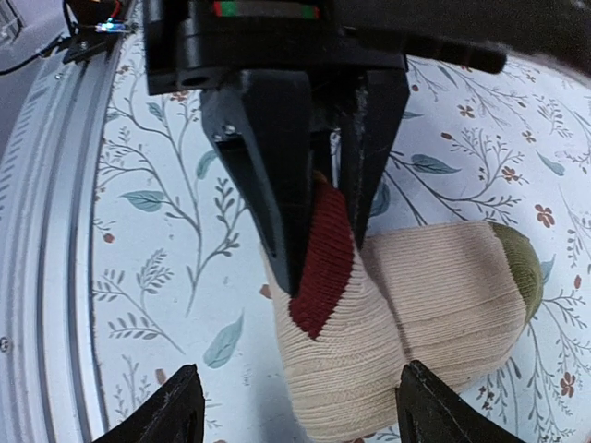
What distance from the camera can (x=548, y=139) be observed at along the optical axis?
18.7 centimetres

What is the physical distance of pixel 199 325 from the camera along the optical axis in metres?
0.142

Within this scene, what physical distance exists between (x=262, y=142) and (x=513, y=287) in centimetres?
12.4

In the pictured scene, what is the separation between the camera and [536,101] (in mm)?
207

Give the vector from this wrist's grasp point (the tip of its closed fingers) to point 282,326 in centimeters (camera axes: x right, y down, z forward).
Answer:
(-0.7, -1.3, 1.8)

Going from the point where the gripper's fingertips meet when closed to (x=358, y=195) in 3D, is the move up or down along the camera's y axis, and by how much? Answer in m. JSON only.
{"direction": "up", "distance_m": 0.060}

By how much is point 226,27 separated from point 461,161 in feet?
0.544

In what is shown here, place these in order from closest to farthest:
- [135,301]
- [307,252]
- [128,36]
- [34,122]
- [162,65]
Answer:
[162,65], [307,252], [135,301], [34,122], [128,36]

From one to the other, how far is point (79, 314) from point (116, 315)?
0.027 metres

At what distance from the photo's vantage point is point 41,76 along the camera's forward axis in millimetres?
269

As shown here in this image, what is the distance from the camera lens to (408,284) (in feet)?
0.430

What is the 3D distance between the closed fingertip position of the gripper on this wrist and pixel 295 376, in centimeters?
0.8

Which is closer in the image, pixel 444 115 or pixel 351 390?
pixel 351 390

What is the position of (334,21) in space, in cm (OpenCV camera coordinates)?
(1.1, -5.7, 7.8)

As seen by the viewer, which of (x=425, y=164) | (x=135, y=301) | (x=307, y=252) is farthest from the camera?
(x=425, y=164)

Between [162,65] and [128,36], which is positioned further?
[128,36]

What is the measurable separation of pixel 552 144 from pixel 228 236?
246 millimetres

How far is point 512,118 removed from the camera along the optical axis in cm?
19.7

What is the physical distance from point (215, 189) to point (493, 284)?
154mm

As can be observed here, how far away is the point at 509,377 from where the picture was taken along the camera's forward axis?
0.120 m

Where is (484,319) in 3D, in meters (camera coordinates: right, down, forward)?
(0.081, 0.043, 0.115)

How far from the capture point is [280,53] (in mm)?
73

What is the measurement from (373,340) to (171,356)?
0.320 ft

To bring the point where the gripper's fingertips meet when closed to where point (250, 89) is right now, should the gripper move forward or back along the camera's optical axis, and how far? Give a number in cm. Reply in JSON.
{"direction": "back", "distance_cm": 2.0}

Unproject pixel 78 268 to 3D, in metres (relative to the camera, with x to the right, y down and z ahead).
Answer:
(-0.133, 0.030, 0.158)

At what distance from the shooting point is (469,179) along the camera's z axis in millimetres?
173

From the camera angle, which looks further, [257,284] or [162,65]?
[257,284]
